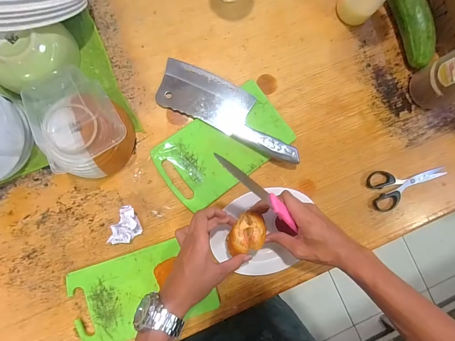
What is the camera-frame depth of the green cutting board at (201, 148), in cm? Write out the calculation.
Opposite edges: (168, 186), (274, 107)
Physical size parallel to the image plane ≈ 23.7 cm
Size in the image = sqrt((274 - 168)^2 + (186 - 107)^2) = 132 px
Focal length ≈ 260 px
Depth = focal length * physical size / size in the image = 260 * 23.7 / 132 = 46.7 cm
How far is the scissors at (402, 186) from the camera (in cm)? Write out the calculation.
Opposite edges: (366, 178), (447, 173)
Physical size parallel to the image plane ≈ 15.1 cm
Size in the image = sqrt((447 - 366)^2 + (178 - 173)^2) = 81 px
Depth = focal length * physical size / size in the image = 260 * 15.1 / 81 = 48.5 cm
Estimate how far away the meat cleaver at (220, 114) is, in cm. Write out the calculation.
Opposite edges: (157, 89), (299, 155)
Physical size parallel to the image plane ≈ 27.7 cm
Size in the image = sqrt((299 - 157)^2 + (155 - 89)^2) = 157 px
Depth = focal length * physical size / size in the image = 260 * 27.7 / 157 = 45.9 cm
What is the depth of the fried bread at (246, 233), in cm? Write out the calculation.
Opposite edges: (247, 211), (248, 255)
Physical size parallel to the image plane ≈ 6.8 cm
Size in the image = sqrt((248 - 247)^2 + (255 - 211)^2) = 44 px
Depth = focal length * physical size / size in the image = 260 * 6.8 / 44 = 40.2 cm
